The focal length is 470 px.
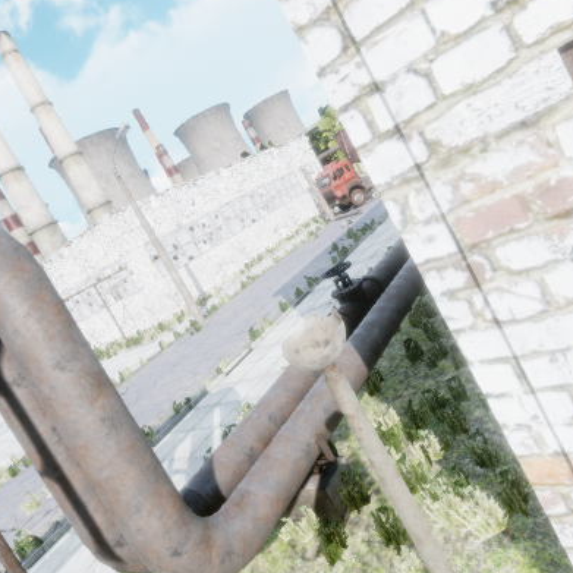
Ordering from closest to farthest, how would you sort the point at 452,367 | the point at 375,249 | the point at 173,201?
the point at 452,367 → the point at 375,249 → the point at 173,201

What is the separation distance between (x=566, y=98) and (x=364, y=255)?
56.8ft

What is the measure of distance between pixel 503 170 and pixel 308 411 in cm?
457

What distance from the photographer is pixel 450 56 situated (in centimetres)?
234

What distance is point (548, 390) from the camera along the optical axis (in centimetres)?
291

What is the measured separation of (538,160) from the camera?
2.37 meters

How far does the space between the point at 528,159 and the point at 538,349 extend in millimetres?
1120

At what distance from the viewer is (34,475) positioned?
48.1 feet

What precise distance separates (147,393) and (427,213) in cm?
1576

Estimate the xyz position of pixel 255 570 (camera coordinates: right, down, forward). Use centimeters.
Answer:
(-40, 350, 614)

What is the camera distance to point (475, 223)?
2.67 meters

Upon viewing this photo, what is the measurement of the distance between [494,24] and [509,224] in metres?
1.02

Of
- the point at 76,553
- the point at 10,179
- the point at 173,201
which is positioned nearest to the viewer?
the point at 76,553

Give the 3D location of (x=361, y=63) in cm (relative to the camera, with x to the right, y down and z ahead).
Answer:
(42, -126, 257)

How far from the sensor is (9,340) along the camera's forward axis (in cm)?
394

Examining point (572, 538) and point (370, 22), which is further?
point (572, 538)

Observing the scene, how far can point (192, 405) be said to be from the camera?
12.9m

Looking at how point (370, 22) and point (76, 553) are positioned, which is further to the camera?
point (76, 553)

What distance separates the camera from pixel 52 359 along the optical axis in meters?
3.98

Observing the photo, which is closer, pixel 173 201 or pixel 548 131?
pixel 548 131

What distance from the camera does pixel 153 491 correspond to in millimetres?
4332

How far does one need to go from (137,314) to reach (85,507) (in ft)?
90.2

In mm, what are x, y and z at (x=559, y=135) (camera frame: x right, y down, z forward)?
(1321, -743, 2284)
